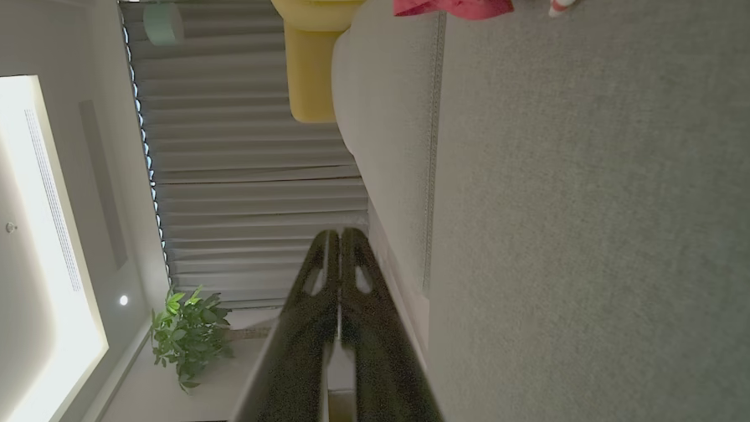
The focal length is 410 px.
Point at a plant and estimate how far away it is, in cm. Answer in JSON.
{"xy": [188, 331], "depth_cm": 333.3}
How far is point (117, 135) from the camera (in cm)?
359.7
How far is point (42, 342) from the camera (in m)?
2.81
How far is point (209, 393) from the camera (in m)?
3.21
